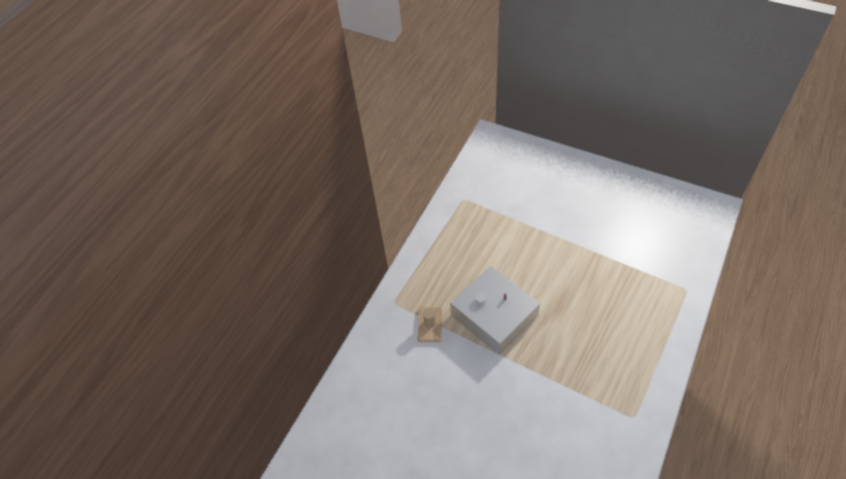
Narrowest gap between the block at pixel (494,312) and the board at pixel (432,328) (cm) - 1.5 centimeters
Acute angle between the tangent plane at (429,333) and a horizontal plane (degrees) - 1°
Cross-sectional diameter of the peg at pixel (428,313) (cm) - 1.9 centimeters
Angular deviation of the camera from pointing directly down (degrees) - 35°
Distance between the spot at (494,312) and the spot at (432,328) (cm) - 10.5 centimeters
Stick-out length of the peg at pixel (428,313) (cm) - 3.3 centimeters
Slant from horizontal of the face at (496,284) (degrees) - 0°
